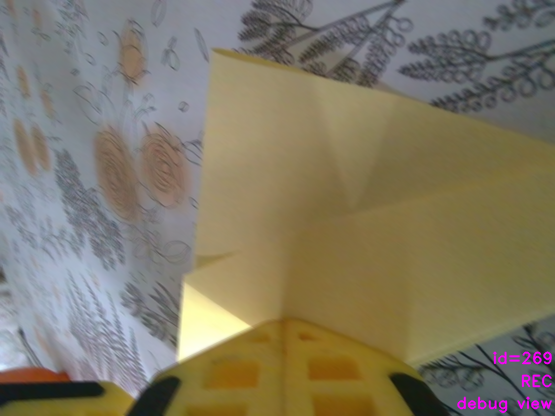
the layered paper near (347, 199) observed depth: 6.8 cm
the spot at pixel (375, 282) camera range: 6.8 cm
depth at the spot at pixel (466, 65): 5.1 cm
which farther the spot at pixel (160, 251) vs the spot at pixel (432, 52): the spot at pixel (160, 251)
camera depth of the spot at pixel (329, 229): 7.2 cm
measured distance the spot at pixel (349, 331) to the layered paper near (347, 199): 3.0 cm
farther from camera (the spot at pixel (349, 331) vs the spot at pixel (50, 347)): the spot at pixel (50, 347)
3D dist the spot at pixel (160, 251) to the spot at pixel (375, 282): 9.5 cm
